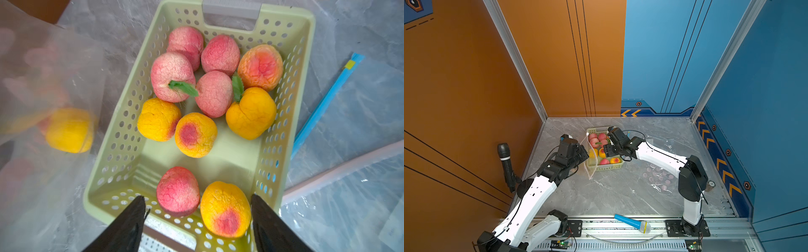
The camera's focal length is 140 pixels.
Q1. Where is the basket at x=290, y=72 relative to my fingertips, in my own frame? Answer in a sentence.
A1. Move 12.2 cm to the right, 6.1 cm up and 13.5 cm forward.

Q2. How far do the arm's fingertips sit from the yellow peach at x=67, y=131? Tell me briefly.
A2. approx 22.4 cm

